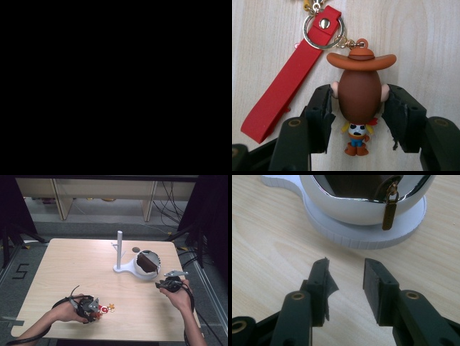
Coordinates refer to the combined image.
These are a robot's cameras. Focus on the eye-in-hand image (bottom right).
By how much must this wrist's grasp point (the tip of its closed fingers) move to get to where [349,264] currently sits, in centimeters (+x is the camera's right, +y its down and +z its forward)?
(0.5, -0.2, 6.7)

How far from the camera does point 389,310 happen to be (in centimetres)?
7.8

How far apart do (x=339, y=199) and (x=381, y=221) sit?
4.8cm

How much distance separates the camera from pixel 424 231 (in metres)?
0.215

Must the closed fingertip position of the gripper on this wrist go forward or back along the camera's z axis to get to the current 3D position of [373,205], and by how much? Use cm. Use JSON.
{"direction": "forward", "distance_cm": 1.8}

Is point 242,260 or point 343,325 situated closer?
point 343,325

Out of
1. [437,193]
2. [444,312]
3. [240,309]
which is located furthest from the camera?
[437,193]

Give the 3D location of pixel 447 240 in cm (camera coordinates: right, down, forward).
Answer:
(13.0, -2.6, 21.1)

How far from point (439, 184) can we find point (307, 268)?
25.7 centimetres

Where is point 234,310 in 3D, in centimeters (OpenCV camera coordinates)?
(-11.0, 4.9, 14.2)

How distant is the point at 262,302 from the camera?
149 mm

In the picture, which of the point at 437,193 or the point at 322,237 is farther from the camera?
the point at 437,193

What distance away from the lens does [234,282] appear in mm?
155

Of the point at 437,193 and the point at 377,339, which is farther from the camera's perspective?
the point at 437,193

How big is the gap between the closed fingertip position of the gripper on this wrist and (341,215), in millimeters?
64

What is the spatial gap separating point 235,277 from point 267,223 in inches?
3.16

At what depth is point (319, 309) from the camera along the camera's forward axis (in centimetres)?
7.4

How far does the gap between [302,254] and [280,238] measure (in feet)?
0.122

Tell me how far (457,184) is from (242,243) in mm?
339

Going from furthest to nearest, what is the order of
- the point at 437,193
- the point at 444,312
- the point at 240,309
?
the point at 437,193 → the point at 444,312 → the point at 240,309

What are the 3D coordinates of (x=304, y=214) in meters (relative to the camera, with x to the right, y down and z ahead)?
(-0.058, -0.063, 0.209)

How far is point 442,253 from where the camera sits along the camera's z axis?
0.657 ft

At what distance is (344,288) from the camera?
0.165 metres

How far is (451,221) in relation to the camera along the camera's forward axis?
22.8 centimetres

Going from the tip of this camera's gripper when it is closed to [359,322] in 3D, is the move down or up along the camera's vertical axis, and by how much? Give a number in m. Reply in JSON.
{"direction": "down", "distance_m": 0.053}

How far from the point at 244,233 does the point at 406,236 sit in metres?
0.202

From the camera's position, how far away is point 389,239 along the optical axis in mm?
185
